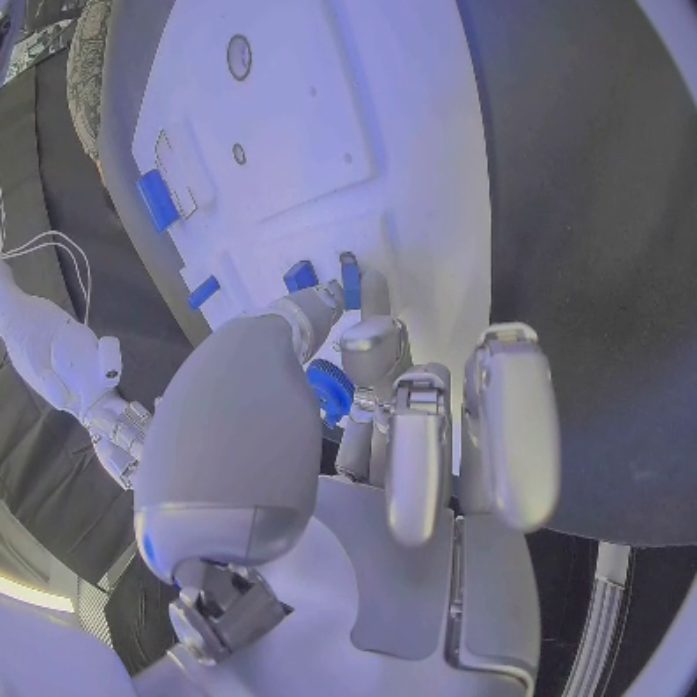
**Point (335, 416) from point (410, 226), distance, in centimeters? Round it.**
18 centimeters

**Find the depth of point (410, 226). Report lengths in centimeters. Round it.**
11 centimeters

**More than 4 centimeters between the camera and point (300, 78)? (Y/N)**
Y

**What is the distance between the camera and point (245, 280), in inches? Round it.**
9 inches

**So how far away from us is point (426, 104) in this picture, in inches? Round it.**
3 inches

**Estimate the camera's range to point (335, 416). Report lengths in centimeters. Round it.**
25 centimeters

